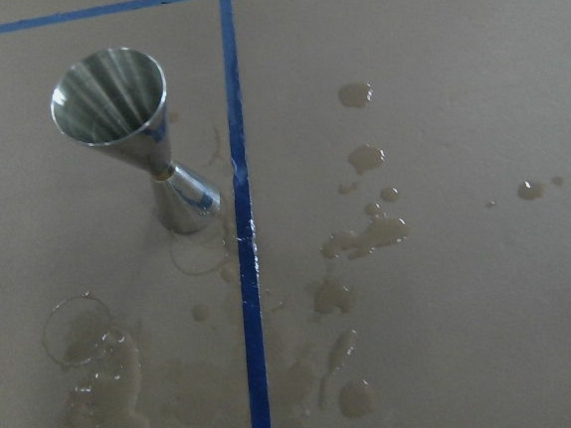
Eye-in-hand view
Prompt: What's the range from the camera to the point at (439, 212) in centimeters? Round it.
Response: 30

Prompt: camera to the point at (123, 189) distance pls
[centimeters] Round it.
Response: 32

Prompt: How far is the point at (422, 15) from me, looking through this camera in centimeters? Round it.
Response: 34

Prompt: What depth would a depth sensor at the camera report for the point at (263, 425) in centimeters? Round it.
Response: 26

Prompt: At what distance from the camera does the point at (294, 123) appear in centimeters? Round it.
Response: 32

